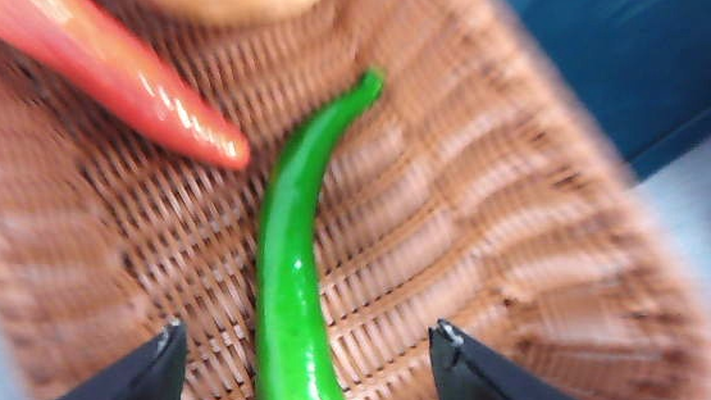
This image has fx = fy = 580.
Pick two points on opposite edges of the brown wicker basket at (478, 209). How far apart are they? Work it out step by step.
Physical size ≈ 20.2 cm
Edge pixels: (6, 335), (558, 84)
Size in the image = √((558 − 6)² + (335 − 84)²) = 606 px
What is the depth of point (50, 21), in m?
0.205
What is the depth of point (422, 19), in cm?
22.7
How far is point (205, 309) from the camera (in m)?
0.237
